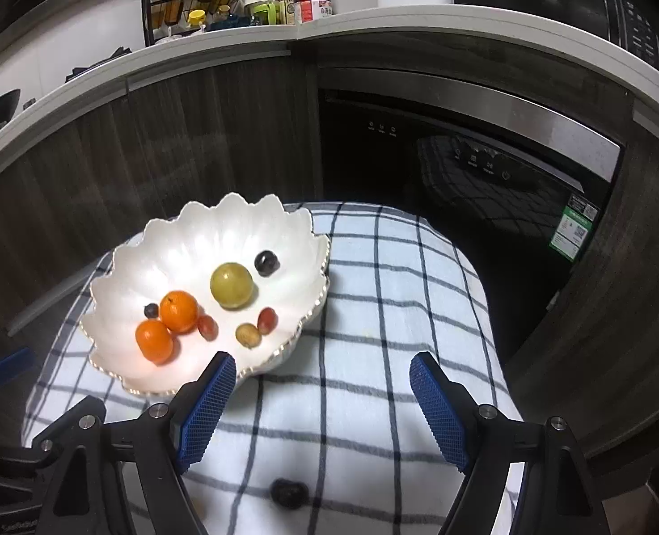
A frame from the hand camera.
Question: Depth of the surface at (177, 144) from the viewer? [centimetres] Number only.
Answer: 46.1

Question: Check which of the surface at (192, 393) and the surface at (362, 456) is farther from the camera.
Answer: surface at (362, 456)

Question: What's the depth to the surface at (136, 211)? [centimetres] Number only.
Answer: 47.7

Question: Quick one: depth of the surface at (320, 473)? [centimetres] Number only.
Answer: 16.7

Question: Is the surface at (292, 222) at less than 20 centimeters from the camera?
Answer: nope

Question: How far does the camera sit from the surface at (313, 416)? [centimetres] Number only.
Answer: 20.5

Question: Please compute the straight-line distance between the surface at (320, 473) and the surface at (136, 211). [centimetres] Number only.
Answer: 58.2

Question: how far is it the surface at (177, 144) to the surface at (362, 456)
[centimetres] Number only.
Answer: 59.6

